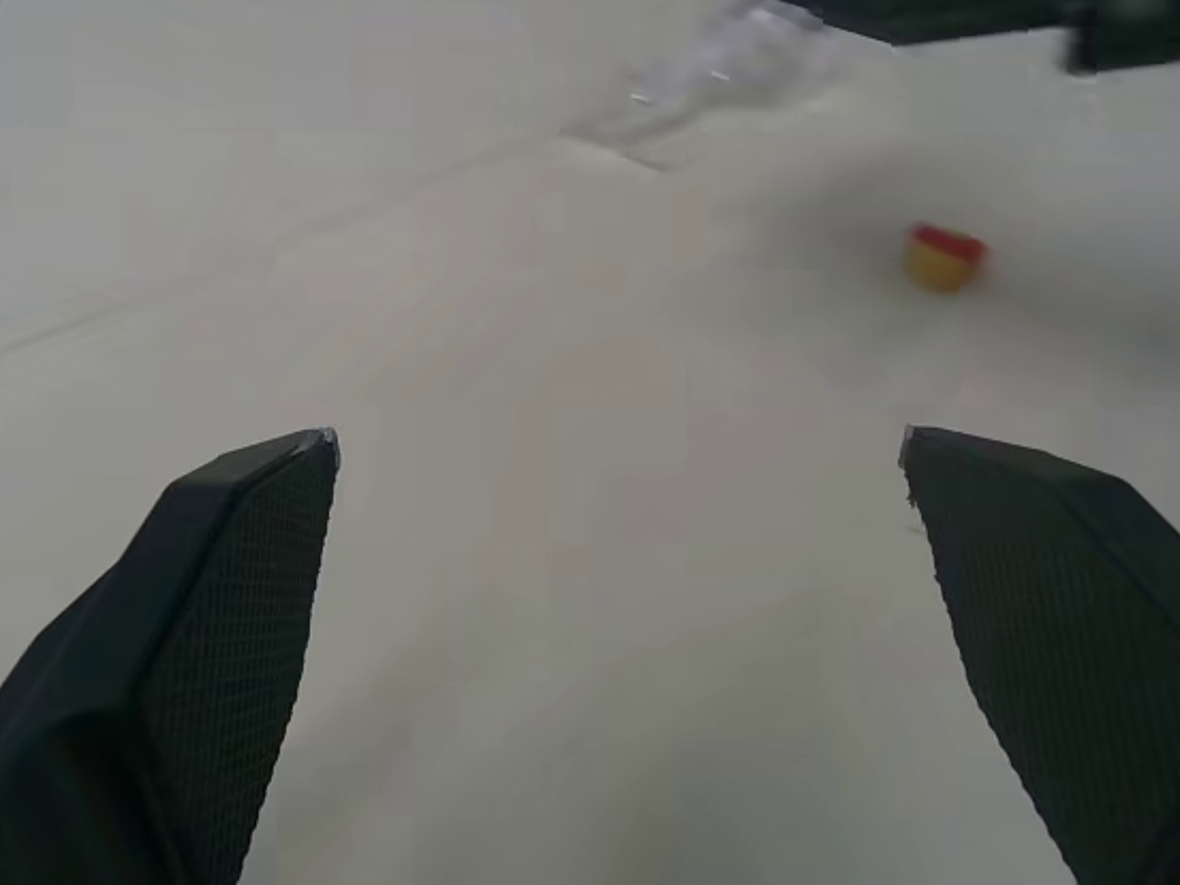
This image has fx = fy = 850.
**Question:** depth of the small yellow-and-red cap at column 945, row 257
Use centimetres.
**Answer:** Around 31.1 centimetres.

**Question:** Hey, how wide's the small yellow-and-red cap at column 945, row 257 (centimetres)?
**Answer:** I'd put it at 2.7 centimetres.

